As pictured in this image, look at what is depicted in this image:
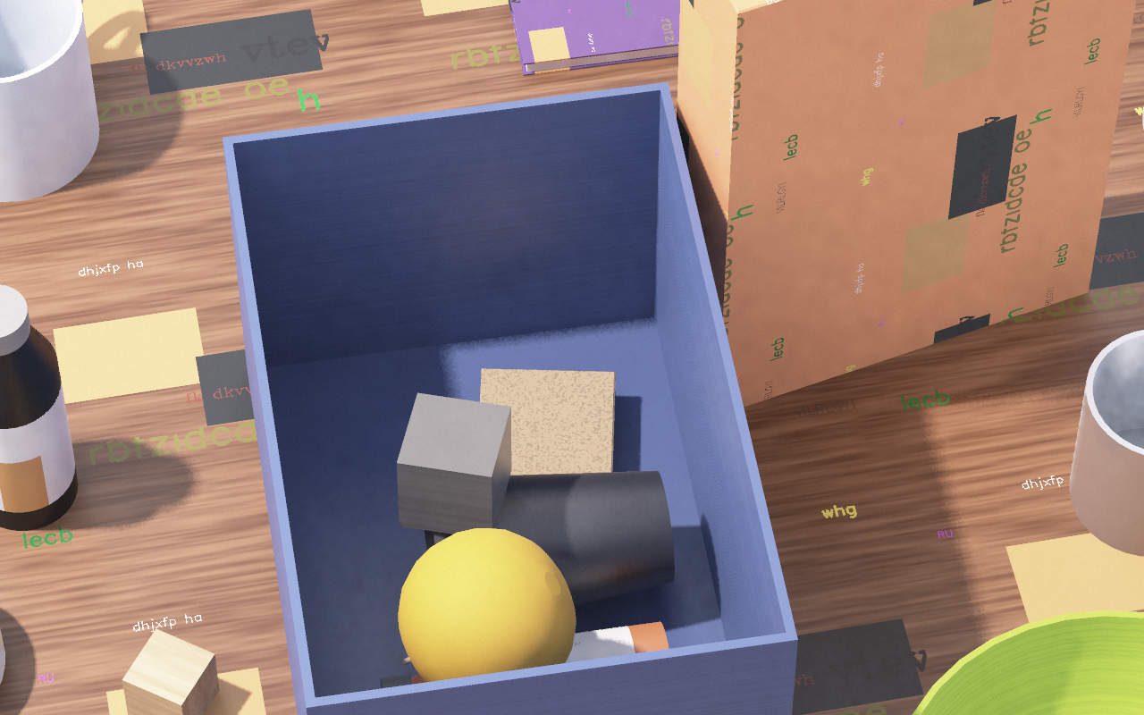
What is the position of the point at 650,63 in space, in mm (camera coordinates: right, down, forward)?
(39, -148, 2072)

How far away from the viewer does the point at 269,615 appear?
1.87 meters

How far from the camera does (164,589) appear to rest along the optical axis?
1882 millimetres

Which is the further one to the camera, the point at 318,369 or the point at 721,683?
the point at 318,369

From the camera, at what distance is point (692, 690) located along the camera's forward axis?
1682 millimetres

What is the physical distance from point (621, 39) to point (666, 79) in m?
0.03

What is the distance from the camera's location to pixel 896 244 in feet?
6.20

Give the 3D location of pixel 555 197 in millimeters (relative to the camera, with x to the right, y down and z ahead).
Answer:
(-8, -73, 1887)

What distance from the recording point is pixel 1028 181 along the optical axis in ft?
6.21

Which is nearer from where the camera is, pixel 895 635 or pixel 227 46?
pixel 895 635

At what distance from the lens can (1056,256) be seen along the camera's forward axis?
76.71 inches

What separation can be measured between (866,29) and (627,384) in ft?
0.87

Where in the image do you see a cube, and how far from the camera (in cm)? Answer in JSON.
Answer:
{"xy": [171, 678], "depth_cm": 181.8}

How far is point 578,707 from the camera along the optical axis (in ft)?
5.50

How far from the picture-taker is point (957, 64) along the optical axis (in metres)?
1.80

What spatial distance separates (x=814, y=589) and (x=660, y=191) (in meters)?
0.20

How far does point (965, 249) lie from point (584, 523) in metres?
0.23

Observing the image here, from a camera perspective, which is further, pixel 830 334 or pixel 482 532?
pixel 830 334
